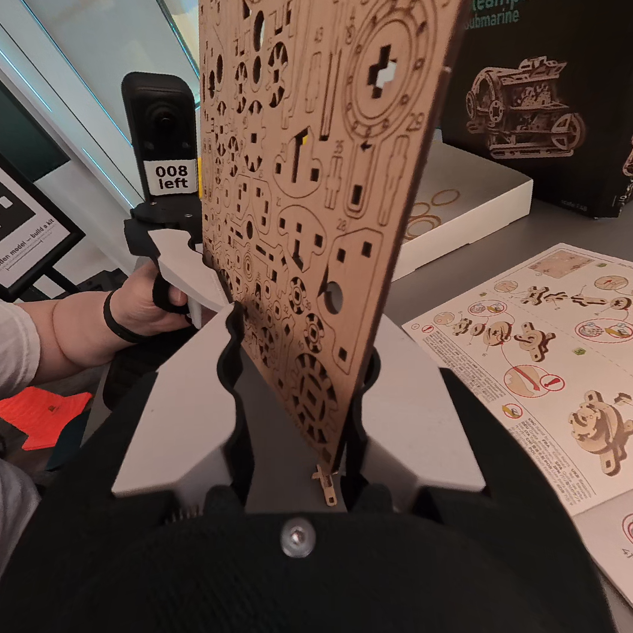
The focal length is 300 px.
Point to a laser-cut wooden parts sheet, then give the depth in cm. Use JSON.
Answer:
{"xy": [313, 186], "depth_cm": 9.2}

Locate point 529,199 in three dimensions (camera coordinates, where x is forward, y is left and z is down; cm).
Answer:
(27.5, -18.4, -10.0)

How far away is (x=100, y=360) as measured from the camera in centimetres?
38.2

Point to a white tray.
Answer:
(469, 209)

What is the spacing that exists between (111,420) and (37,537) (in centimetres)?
2.6

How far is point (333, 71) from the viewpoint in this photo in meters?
0.08

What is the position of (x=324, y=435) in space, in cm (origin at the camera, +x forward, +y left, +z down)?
(10.5, -0.2, 4.3)

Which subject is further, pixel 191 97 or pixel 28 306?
pixel 28 306

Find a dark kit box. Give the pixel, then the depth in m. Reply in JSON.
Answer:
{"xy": [566, 84], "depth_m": 0.224}

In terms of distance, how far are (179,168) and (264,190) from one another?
0.554ft

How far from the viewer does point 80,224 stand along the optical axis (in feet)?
7.34

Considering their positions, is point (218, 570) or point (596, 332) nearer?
point (218, 570)

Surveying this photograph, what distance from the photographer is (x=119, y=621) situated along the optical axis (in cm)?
3.9

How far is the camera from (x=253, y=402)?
0.26 metres

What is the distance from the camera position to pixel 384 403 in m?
0.08

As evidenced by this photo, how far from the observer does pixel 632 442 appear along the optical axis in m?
0.15

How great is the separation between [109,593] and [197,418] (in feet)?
0.12

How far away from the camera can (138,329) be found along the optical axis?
0.30 m

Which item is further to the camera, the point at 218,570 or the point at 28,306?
the point at 28,306

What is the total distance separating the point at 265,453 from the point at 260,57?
0.742 feet
